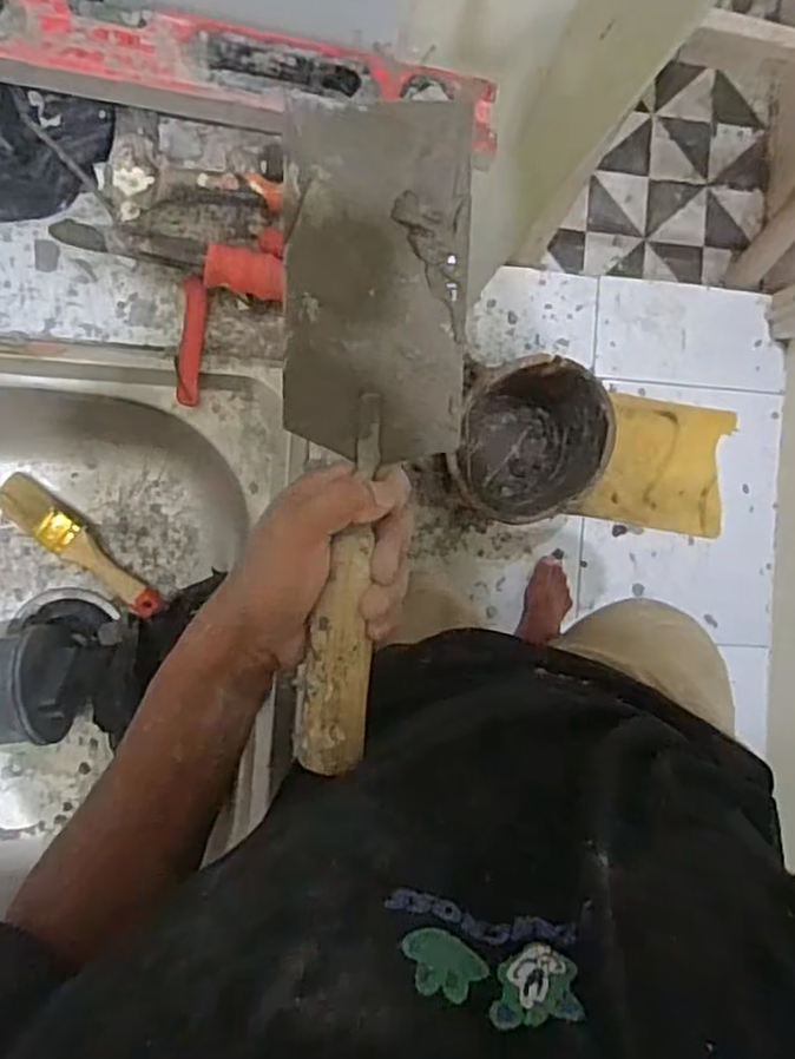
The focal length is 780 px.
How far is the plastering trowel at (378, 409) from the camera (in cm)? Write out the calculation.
Edges: (348, 104), (348, 770)
True size ≈ 34.7 cm
Size in the image = 770 - 104 = 666 px
Depth = focal length × true size / size in the image = 780 × 34.7 / 666 = 40.6 cm
